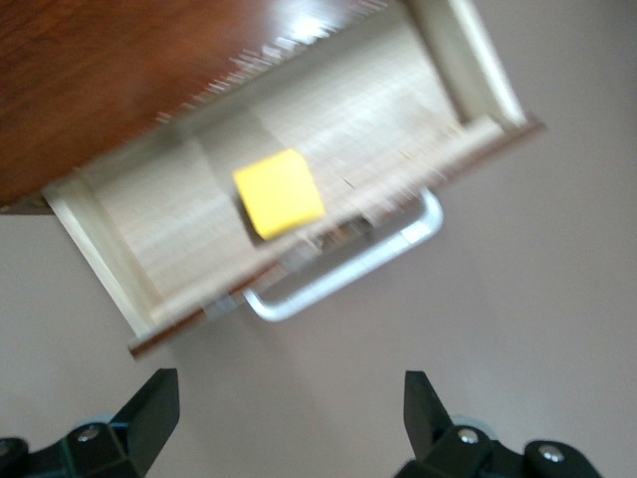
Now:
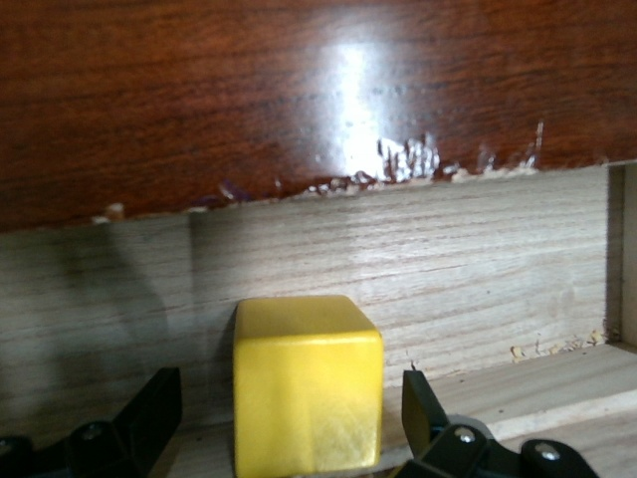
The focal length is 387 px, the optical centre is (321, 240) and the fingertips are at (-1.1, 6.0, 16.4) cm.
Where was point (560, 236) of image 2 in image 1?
[401, 77]
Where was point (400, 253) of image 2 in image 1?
[306, 124]
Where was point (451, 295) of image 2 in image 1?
[354, 137]
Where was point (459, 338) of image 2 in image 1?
[371, 161]
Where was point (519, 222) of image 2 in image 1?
[371, 80]
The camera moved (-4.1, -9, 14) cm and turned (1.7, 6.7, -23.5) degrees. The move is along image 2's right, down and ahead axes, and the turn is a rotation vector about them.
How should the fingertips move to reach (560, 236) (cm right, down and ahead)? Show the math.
Same point in image 1: (401, 77)
Lens distortion: small
With the camera's turn undone = (401, 77) rotated by (-1.7, -6.7, 23.5) degrees = (409, 129)
Disparity in x = 409 − 560 = -151 px
Pixels from centre = 409 − 321 = 88 px
Depth = (focal length × move right − pixels from centre × move ahead) ÷ disparity = (387 × (-4.1) − 88 × 14) ÷ (-151) = (-1586.7 − 1232) ÷ (-151) = -2818.7 ÷ (-151) = 18.7 cm
Right of the camera ≈ 11.7 cm
Down from the camera ≈ -0.2 cm
Offset = (right, down, depth) − fingertips = (11.7, -0.2, 18.7) − (-1.1, 6.0, 16.4) = (12.8, -6.2, 2.3) cm
Between the fingers? no
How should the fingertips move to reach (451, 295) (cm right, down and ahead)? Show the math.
Same point in image 1: (354, 137)
Lens distortion: small
With the camera's turn undone = (354, 137) rotated by (-1.7, -6.7, 23.5) degrees = (345, 162)
Disparity in y = 162 − 295 = -133 px
Pixels from centre = 162 − 240 = -78 px
Depth = (focal length × move down − pixels from centre × move ahead) ÷ disparity = (387 × (-9) − (-78) × 14) ÷ (-133) = (-3483 − (-1092)) ÷ (-133) = -2391 ÷ (-133) = 18.0 cm
Right of the camera = (x − centre x) × depth ÷ focal length = (451 − 321) × 18.0 ÷ 387 = 6.0 cm
Down from the camera = (y − centre y) × depth ÷ focal length = (295 − 240) × 18.0 ÷ 387 = 2.6 cm
Offset = (right, down, depth) − fingertips = (6.0, 2.6, 18.0) − (-1.1, 6.0, 16.4) = (7.1, -3.4, 1.6) cm
Between the fingers? no
